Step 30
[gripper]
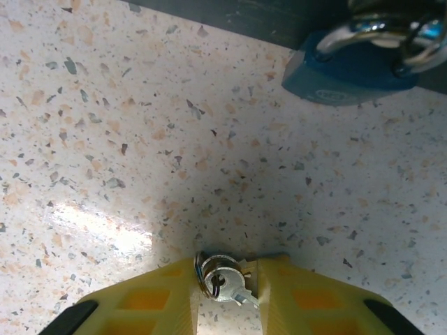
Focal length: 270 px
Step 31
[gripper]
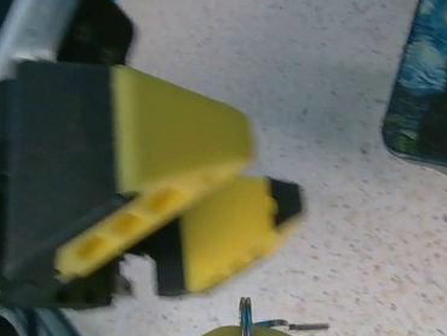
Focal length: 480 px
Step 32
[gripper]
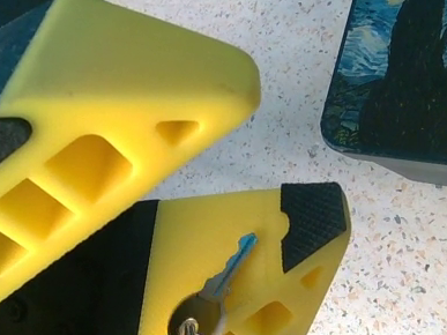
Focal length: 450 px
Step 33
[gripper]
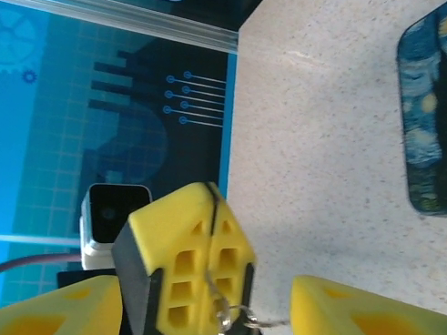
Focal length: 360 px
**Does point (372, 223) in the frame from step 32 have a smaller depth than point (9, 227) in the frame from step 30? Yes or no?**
no

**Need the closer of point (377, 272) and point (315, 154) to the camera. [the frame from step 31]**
point (377, 272)

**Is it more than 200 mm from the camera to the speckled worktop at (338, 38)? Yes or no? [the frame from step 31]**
yes

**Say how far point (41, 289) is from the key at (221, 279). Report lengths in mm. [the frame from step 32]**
around 50 mm

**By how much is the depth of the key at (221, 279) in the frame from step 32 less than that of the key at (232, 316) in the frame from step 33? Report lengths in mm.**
51 mm

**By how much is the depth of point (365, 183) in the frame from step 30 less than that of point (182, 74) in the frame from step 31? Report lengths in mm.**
410 mm

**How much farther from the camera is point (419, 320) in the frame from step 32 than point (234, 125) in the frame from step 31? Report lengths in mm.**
99 mm

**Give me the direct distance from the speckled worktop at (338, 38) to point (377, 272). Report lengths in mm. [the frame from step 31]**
around 174 mm

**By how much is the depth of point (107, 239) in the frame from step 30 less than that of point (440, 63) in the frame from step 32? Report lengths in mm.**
84 mm

